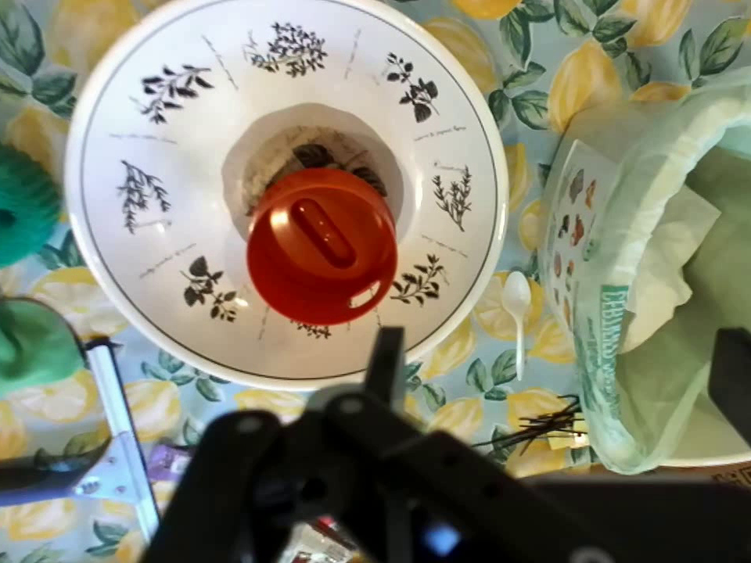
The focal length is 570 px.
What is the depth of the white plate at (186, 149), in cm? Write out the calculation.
Physical size ≈ 32.6 cm
Opposite edges: (65, 195), (508, 195)
Apparent size = 508 - 65 = 443 px
Distance = focal length * physical size / apparent size = 570 * 32.6 / 443 = 41.9 cm
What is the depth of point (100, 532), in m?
0.628
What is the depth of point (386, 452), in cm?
9.6
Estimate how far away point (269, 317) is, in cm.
52.9
